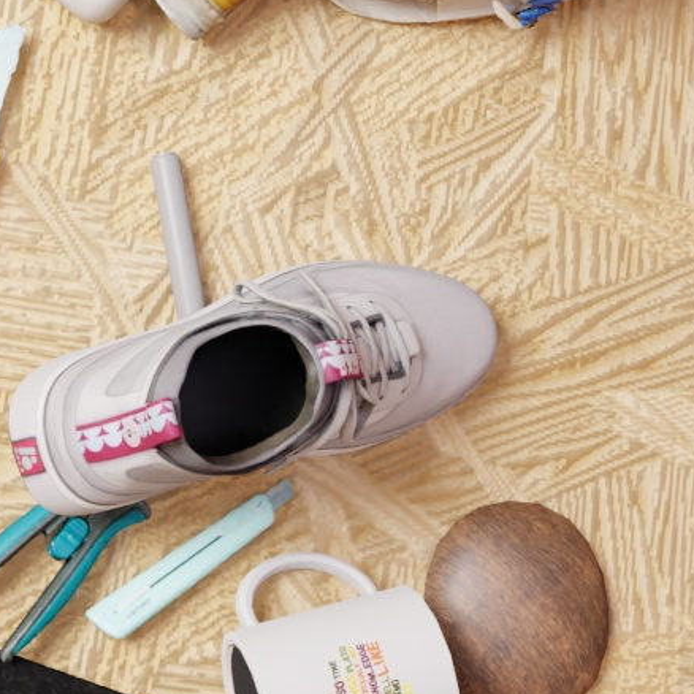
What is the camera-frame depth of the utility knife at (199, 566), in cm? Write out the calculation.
Edges: (98, 629), (292, 495)
Physical span parallel to the image plane: about 11.4 cm
Span in the image = sqrt((292 - 98)^2 + (629 - 495)^2) = 236 px
Focal length: about 1450 px
Distance from the camera = focal length * physical span / span in the image = 1450 * 11.4 / 236 = 70.0 cm
